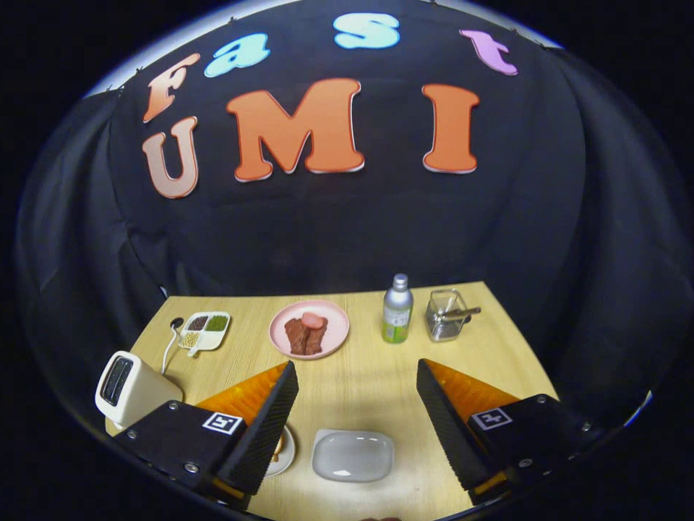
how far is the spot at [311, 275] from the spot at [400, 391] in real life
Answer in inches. 21.0 inches
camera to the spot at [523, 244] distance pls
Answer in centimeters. 65.7 centimeters
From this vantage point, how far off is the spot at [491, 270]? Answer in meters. 0.732 meters
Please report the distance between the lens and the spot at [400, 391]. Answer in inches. 15.5 inches
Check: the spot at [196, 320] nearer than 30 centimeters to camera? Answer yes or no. no
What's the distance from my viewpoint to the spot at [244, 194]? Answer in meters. 0.672 meters
